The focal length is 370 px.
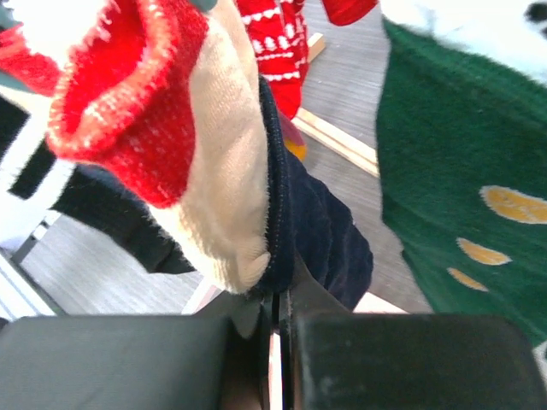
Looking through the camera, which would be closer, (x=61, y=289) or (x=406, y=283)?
(x=406, y=283)

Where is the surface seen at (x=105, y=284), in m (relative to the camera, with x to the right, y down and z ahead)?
(-0.233, 0.110, 0.517)

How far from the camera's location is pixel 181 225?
0.209 feet

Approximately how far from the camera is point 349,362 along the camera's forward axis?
0.031 m

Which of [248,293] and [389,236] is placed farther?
[389,236]

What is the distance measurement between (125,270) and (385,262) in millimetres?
349

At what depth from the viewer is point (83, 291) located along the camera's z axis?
52.4cm

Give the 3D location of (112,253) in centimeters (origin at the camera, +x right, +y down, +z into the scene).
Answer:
(-23.2, 7.0, 53.7)

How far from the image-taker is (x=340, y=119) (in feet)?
1.655

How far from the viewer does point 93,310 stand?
0.504m

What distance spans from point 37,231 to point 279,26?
54.2 cm

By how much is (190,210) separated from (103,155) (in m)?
0.019

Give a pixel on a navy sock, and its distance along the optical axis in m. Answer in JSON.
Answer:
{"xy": [320, 231], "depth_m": 0.141}

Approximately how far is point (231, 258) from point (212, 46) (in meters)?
0.042

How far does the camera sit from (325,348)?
3.2 centimetres

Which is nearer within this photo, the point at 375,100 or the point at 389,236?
the point at 389,236

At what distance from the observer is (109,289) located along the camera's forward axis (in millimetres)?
509

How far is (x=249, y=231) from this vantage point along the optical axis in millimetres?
85
